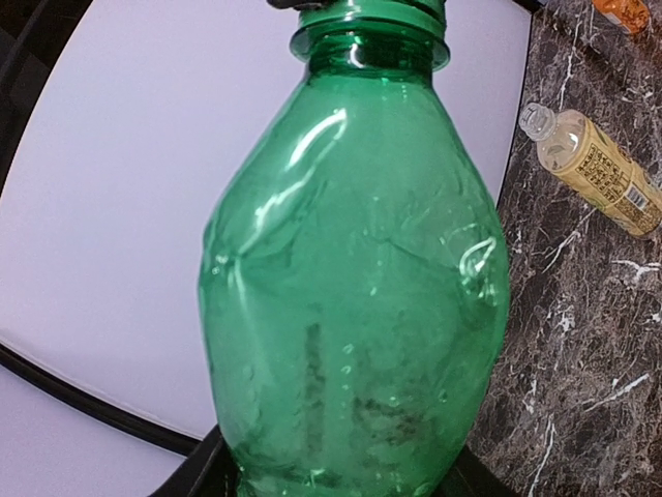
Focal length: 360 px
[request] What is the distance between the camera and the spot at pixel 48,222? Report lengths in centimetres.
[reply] 53.1 centimetres
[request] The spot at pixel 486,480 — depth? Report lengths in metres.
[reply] 0.057 metres
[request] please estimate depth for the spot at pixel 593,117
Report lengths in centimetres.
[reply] 40.0 centimetres
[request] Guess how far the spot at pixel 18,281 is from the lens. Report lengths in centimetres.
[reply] 52.1 centimetres
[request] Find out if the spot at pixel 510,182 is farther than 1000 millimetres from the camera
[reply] nope
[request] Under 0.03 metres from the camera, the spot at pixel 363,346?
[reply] nope
